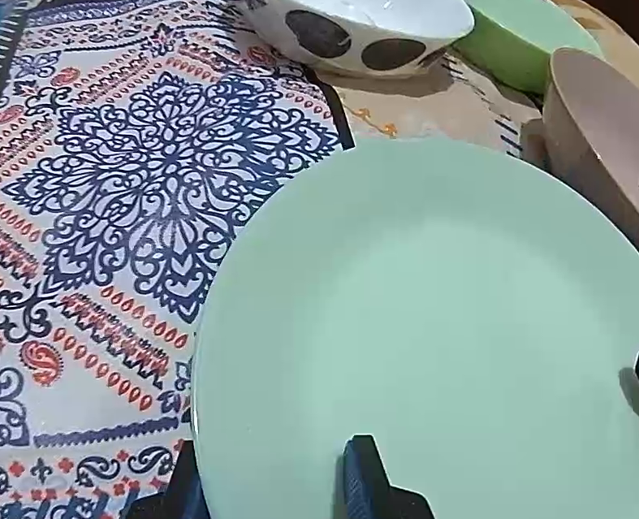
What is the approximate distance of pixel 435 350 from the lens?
0.144m

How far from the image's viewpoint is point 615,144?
0.942 ft

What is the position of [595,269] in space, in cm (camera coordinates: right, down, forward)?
(10.7, 0.1, 17.3)

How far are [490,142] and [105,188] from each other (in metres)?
0.191

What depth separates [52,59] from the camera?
0.779ft

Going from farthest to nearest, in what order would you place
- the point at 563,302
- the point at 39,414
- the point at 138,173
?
the point at 138,173 → the point at 563,302 → the point at 39,414

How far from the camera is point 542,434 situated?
0.140 m

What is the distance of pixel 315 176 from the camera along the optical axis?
14.8 cm

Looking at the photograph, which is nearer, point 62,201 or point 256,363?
point 256,363

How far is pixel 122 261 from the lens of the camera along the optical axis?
17.5 centimetres

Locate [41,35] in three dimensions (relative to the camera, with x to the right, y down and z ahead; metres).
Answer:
(-0.165, -0.144, 0.250)

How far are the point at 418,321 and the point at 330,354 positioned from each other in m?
0.032

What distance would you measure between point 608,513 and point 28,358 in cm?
20.3

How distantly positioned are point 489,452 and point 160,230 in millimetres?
139

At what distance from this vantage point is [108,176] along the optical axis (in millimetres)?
195

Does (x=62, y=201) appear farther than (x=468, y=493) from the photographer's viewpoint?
Yes

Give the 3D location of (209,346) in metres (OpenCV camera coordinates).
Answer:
(-0.026, 0.020, 0.113)

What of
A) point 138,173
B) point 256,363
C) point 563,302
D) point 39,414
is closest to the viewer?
point 256,363

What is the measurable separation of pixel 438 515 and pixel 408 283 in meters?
0.069

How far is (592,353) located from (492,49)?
0.225 meters

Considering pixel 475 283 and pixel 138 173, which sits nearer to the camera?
pixel 475 283

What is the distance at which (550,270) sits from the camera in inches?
6.74

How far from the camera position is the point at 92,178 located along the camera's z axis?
0.193 meters
